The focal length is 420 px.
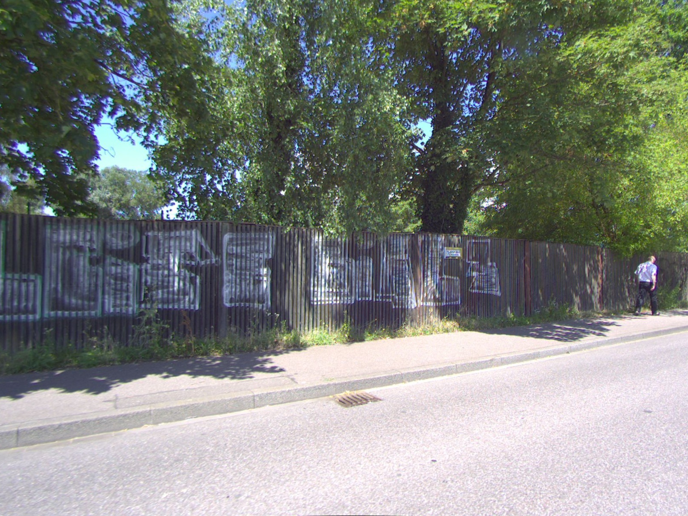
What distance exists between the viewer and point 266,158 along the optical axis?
7482 mm

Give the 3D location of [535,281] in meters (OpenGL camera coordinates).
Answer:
(5.25, -0.61, -11.43)

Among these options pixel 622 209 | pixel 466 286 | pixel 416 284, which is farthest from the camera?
pixel 622 209

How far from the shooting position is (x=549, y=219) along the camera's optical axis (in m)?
15.6

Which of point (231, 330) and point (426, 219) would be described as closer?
point (231, 330)

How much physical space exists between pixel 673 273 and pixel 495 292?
11403 mm

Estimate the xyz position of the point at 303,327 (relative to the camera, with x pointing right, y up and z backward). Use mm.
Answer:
(-709, -1170, -7484)

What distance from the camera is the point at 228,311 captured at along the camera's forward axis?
23.6 ft

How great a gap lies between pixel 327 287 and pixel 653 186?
9682 millimetres

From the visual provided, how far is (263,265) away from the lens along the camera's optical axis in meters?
7.42

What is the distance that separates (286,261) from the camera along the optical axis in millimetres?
7638

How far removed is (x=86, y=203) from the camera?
771 centimetres

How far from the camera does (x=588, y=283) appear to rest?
1309 cm

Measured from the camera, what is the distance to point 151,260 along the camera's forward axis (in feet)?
21.7

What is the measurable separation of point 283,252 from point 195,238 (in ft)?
4.97

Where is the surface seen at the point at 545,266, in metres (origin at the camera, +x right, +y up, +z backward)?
(5.68, -0.24, -11.76)

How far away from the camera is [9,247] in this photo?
229 inches

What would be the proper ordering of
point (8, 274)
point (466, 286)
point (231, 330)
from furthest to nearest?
point (466, 286) > point (231, 330) > point (8, 274)

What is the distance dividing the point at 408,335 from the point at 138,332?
4.58 m

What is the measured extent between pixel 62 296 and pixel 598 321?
36.4 ft

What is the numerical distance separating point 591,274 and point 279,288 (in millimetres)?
10671

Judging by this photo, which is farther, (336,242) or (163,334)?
(336,242)
